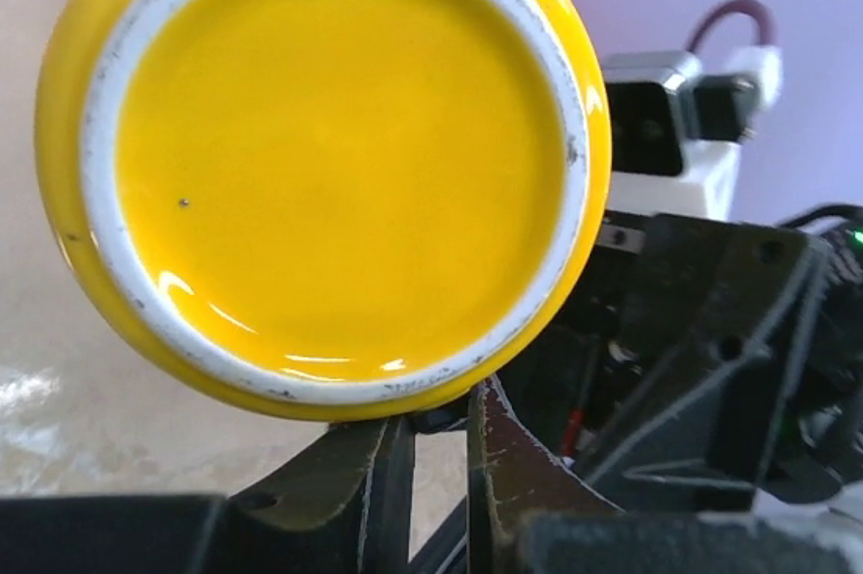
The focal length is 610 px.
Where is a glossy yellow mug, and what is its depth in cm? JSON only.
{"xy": [325, 133], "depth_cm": 8.1}
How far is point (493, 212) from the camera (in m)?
0.091
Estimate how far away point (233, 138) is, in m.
0.080
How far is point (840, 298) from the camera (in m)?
0.243
